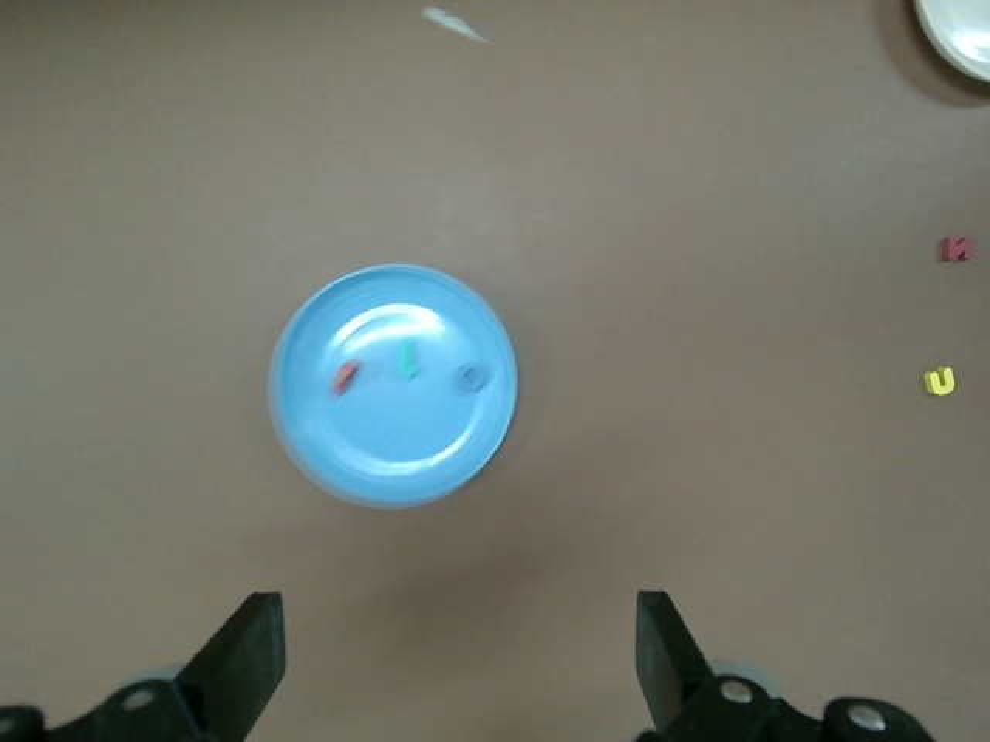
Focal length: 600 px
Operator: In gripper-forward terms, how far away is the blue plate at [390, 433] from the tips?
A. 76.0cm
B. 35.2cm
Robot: B
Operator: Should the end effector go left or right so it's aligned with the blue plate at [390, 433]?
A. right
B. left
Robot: B
